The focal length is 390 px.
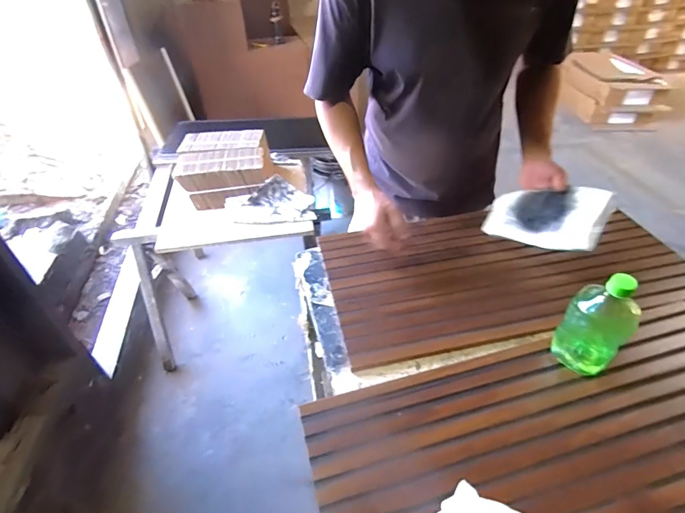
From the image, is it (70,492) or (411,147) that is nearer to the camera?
(411,147)

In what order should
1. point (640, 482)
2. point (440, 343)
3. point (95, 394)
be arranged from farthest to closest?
point (95, 394) → point (440, 343) → point (640, 482)

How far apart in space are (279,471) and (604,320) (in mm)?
1122

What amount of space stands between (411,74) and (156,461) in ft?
4.571

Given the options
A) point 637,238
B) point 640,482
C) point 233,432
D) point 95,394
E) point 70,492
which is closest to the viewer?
point 640,482

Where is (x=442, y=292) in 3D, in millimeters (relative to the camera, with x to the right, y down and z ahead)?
(209, 74, 816)

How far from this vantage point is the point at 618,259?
842mm

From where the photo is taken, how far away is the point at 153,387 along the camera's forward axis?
1592mm

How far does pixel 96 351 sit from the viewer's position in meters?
1.524

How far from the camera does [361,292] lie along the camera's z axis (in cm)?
80.9

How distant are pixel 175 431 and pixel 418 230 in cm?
111.5

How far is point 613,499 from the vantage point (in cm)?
51.0

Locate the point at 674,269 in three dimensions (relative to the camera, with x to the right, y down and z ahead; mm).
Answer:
(686, 27, 806)

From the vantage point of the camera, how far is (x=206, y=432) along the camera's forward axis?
146.2 cm

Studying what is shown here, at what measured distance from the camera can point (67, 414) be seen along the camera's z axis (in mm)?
1112

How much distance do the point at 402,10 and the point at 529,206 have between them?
462mm

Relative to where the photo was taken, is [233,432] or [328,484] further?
[233,432]

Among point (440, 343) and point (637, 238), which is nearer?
point (440, 343)

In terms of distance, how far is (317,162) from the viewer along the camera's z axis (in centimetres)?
222.6

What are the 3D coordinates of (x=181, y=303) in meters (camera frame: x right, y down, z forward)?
(-0.791, 0.229, 1.915)

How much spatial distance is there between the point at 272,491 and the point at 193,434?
35.9 centimetres

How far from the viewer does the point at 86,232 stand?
2.422m

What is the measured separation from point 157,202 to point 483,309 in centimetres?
205.0
